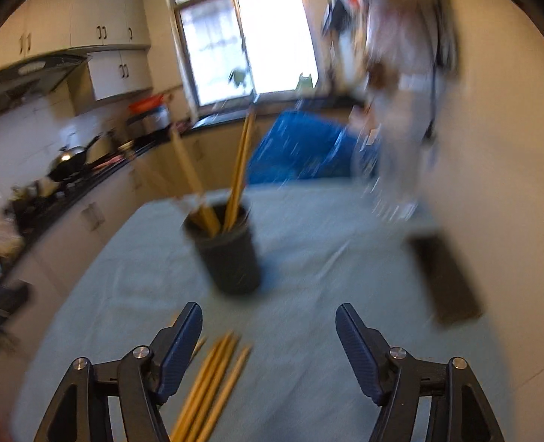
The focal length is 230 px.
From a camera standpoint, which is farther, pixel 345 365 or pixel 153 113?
pixel 153 113

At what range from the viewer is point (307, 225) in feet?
1.27

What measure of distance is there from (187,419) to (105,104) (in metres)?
2.11

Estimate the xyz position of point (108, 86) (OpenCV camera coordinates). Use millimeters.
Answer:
(-1172, -1034, 1151)

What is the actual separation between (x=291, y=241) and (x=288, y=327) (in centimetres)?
15.1

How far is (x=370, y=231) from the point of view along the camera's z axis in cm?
34.9

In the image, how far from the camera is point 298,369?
0.19 meters

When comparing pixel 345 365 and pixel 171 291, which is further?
pixel 171 291

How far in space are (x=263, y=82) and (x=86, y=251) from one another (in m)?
1.77

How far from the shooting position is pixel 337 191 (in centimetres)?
47.2

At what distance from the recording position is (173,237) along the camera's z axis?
424 mm

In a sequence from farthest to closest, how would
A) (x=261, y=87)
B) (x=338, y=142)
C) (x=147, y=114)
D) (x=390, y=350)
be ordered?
(x=261, y=87) > (x=147, y=114) > (x=338, y=142) > (x=390, y=350)

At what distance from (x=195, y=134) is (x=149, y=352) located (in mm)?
1547

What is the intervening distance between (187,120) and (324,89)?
1193 mm

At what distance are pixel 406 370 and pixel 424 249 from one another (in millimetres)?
291

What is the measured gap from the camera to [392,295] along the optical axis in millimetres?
244

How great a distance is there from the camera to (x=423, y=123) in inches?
20.80

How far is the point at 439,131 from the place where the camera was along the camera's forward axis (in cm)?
44.3

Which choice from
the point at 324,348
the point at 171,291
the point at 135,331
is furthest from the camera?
the point at 171,291

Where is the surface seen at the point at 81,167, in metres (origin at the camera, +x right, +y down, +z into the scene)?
(-1.125, -0.356, 1.000)

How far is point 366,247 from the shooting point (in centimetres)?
32.1

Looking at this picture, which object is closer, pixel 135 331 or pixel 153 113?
pixel 135 331

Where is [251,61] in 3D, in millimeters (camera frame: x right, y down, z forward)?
(-168, -1360, 1603)
